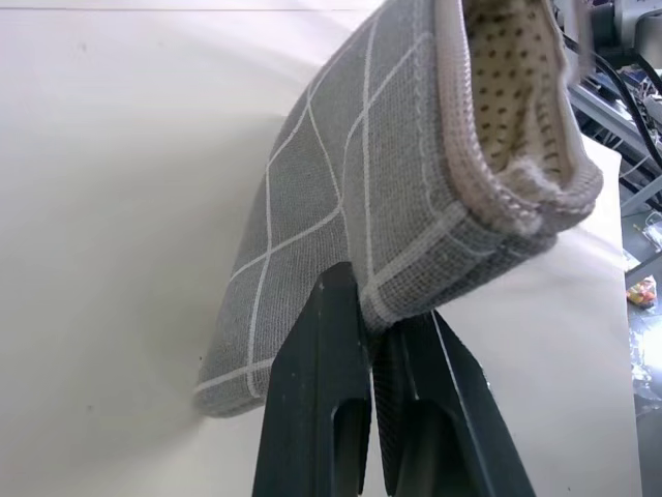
1. If I'm looking through this camera, how far away is the spot at <527, 109>?
A) 16.5 cm
B) 8.2 cm
C) 4.1 cm
B)
2. Depth of the spot at <596, 338> from the viewer?
A) 48.4 cm
B) 27.3 cm
C) 85.8 cm
D) 152.1 cm
B)
3. Need the farther of the spot at <326, 286> and the spot at <107, 47> from the camera.
A) the spot at <107, 47>
B) the spot at <326, 286>
A)
4. What's the distance between the spot at <527, 109> and the spot at <326, 286>?
A) 0.9 cm
B) 5.5 cm
C) 1.7 cm
D) 3.0 cm
B)
5. I'd like the distance from the camera to the spot at <370, 264>.
A) 11.7 cm
B) 4.1 cm
C) 6.9 cm
C)
6. Work out how far the spot at <379, 162> is from the camera's viewpoint.
A) 7.6 cm
B) 3.6 cm
C) 16.0 cm
A)
7. How far is the spot at <475, 256> from the spot at <370, 264>?
1.8 cm.
